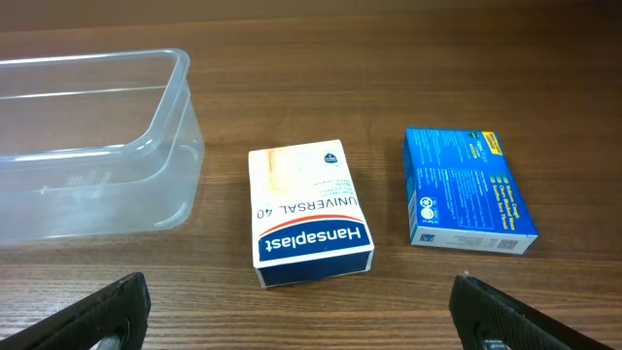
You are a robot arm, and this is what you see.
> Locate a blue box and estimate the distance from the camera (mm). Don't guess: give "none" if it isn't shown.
x=466, y=191, 239 mm
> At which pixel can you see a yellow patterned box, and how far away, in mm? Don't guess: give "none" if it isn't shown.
none
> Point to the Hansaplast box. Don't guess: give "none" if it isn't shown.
x=309, y=214
